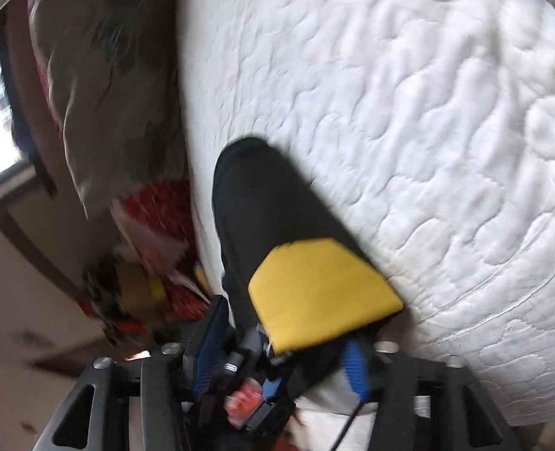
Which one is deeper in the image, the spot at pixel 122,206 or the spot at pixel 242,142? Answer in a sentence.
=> Of the spot at pixel 242,142 and the spot at pixel 122,206, the more remote from the camera is the spot at pixel 122,206.
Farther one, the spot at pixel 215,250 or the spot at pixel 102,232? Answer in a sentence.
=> Comparing the spot at pixel 102,232 and the spot at pixel 215,250, the more distant object is the spot at pixel 102,232.
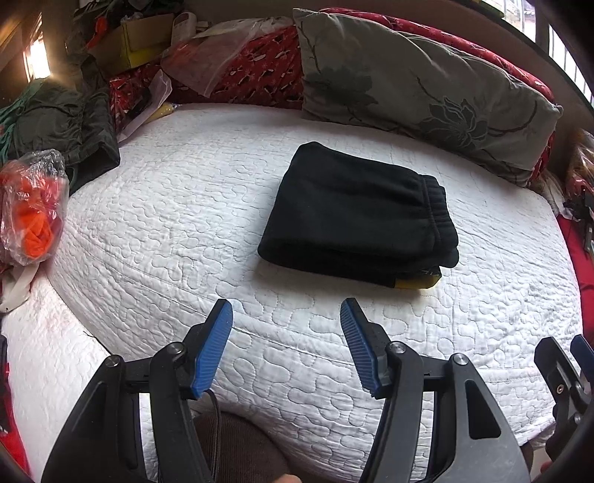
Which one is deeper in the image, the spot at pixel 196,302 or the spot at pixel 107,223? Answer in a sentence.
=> Of the spot at pixel 107,223 and the spot at pixel 196,302, the more remote from the camera is the spot at pixel 107,223.
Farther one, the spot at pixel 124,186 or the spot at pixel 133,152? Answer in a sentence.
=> Comparing the spot at pixel 133,152 and the spot at pixel 124,186, the more distant object is the spot at pixel 133,152.
